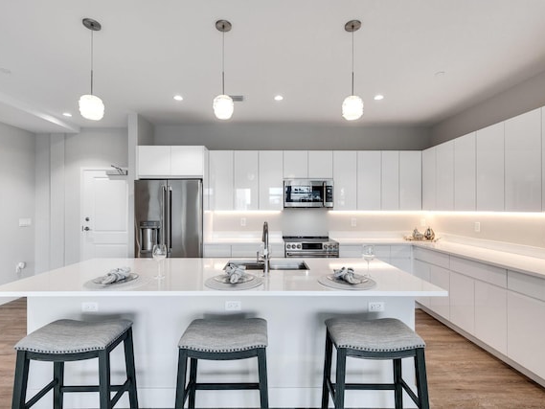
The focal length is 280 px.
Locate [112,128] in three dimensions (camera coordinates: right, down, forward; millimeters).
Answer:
(-2646, -1250, 4607)

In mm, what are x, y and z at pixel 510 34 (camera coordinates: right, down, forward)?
(1804, -1285, 2203)

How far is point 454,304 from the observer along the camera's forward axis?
314 cm

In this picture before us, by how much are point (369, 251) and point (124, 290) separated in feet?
4.90

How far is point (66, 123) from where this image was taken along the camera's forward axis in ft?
14.1

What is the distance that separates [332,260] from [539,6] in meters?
2.24

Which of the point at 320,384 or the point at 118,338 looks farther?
the point at 320,384

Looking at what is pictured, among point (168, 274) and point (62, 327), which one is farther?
point (168, 274)

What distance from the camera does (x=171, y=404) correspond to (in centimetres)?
193

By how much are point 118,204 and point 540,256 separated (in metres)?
5.47

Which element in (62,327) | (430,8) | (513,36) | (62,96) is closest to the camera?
(62,327)

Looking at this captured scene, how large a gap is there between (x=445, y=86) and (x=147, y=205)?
3.82 m

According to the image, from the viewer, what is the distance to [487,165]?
309 cm

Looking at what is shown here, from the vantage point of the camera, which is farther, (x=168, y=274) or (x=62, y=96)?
(x=62, y=96)

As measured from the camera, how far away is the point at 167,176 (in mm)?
3872

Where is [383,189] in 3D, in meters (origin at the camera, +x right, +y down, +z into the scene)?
(1.69, -0.23, 4.37)

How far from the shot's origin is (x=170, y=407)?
192 cm

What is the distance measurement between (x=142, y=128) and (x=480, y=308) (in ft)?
15.0

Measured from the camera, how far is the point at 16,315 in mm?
3561

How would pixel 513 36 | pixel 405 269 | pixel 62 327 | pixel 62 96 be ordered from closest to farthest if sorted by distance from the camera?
pixel 62 327 → pixel 513 36 → pixel 62 96 → pixel 405 269

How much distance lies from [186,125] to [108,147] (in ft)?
4.49

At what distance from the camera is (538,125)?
250 cm

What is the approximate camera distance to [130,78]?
2847 mm
